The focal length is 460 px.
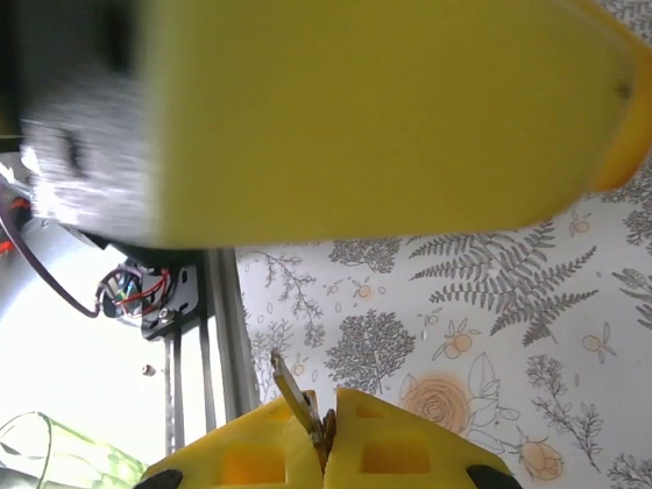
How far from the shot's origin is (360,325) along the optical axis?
1.030 ft

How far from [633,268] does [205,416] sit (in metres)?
0.296

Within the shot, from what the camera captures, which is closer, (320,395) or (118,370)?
(320,395)

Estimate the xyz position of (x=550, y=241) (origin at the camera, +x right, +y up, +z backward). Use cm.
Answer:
(13.7, 0.2, -28.0)

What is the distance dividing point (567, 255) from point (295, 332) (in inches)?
7.45

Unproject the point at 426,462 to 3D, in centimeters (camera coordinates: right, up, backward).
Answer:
(1.5, -3.4, -7.0)

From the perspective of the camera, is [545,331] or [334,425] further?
[545,331]

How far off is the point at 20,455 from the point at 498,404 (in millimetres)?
305

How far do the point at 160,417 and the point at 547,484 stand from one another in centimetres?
27.7

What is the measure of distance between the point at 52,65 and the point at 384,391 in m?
0.265

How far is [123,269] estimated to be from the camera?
50.1 centimetres

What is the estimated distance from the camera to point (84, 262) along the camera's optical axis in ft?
1.861

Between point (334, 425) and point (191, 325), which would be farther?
point (191, 325)

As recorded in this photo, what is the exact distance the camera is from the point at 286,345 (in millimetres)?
336

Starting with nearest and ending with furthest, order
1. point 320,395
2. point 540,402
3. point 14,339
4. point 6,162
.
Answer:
point 540,402 → point 320,395 → point 6,162 → point 14,339

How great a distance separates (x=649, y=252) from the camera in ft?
0.814

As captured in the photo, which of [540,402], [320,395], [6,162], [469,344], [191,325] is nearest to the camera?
[540,402]

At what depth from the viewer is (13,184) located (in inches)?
13.33

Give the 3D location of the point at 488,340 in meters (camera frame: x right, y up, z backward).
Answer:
(0.094, -0.056, -0.265)

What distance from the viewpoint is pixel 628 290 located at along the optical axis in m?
0.243

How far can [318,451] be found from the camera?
0.072 meters

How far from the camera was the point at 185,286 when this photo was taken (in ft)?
1.383

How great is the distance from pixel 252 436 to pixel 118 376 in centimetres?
39.2
